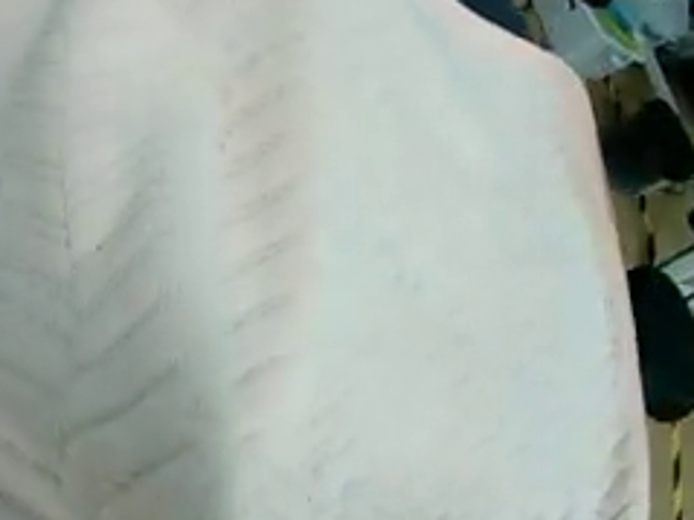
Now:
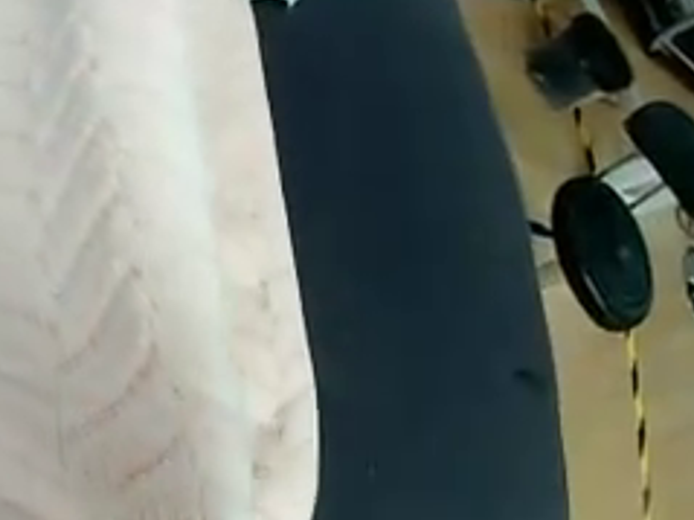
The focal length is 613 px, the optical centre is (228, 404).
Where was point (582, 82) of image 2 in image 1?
[648, 170]
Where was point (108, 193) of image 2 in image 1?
[270, 264]
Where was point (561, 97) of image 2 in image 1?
[628, 184]
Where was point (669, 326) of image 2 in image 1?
out of view
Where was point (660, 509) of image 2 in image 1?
out of view
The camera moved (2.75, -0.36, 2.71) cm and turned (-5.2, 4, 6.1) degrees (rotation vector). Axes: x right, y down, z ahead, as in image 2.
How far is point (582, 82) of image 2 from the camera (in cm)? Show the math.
In image 1: (648, 170)
Lens distortion: too large to triangulate
Depth ≈ 135.2 cm
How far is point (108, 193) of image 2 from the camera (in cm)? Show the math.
In image 1: (270, 264)
Lens distortion: too large to triangulate
Depth ≈ 16.1 cm
